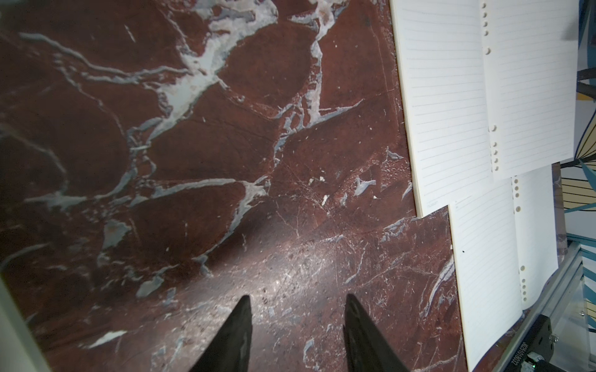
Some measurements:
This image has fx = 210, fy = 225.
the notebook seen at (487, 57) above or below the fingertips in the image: above
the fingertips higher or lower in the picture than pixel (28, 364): higher
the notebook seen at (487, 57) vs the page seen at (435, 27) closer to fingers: the page
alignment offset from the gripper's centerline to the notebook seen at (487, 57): right 0.232 m, then up 0.104 m
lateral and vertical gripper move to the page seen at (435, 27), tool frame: right 0.141 m, then up 0.126 m
